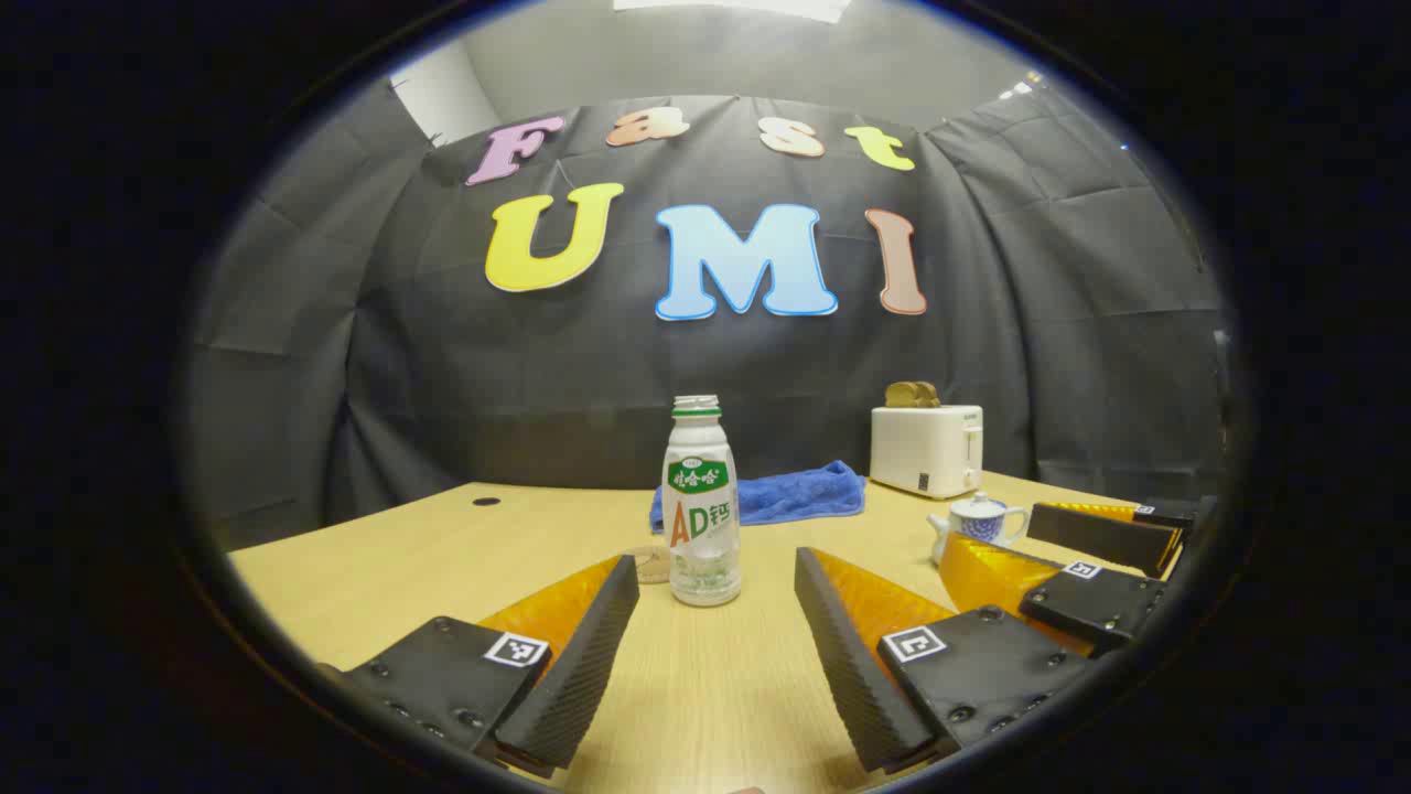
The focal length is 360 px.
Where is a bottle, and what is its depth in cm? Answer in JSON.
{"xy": [698, 467], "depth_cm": 27.9}
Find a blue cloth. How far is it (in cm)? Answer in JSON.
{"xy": [820, 492], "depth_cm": 55.4}
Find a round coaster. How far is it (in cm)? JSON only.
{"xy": [654, 555], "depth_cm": 39.8}
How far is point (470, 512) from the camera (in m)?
0.510
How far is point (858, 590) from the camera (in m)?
0.102
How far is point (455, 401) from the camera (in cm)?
67.7
